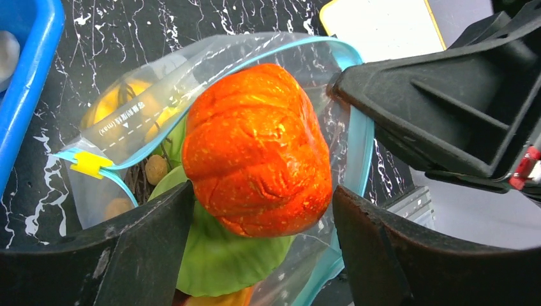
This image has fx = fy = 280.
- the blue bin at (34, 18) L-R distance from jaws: left by 0.200 metres
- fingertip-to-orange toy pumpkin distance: 0.050 metres
